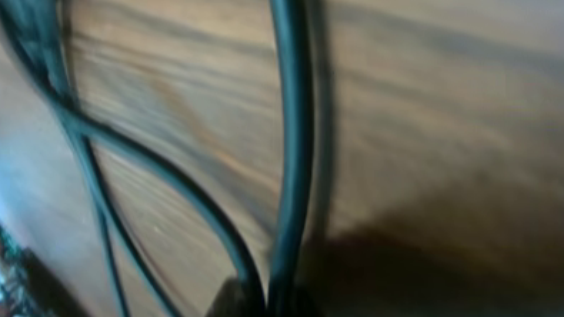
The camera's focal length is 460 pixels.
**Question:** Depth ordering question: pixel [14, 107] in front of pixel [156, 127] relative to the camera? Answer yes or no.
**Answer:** no

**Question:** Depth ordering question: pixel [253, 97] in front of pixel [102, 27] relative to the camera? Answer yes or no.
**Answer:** yes

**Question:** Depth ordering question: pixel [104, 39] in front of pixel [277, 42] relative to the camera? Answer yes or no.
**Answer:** no

